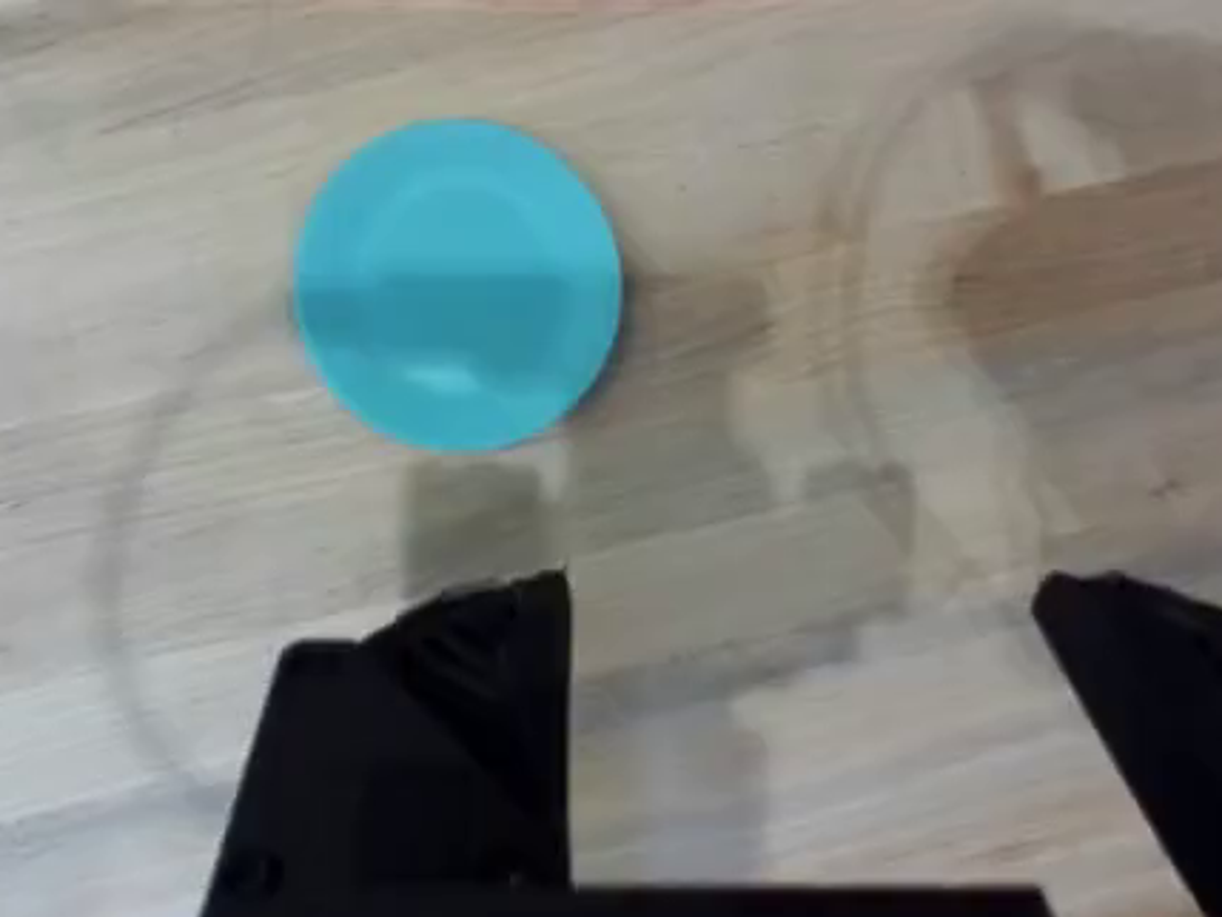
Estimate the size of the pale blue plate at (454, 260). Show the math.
True size ≈ 11.4 cm
Edges: (457, 121), (457, 448)
Apparent size = 448 − 121 = 327 px
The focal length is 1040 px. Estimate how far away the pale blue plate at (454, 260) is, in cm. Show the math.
Depth = focal length × true size / apparent size = 1040 × 11.4 / 327 = 36.3 cm
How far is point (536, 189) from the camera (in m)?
0.366
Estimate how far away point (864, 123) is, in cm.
37.9
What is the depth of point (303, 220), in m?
0.368
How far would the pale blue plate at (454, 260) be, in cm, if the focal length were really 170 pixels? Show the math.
Depth = focal length × true size / apparent size = 170 × 11.4 / 327 = 5.9 cm
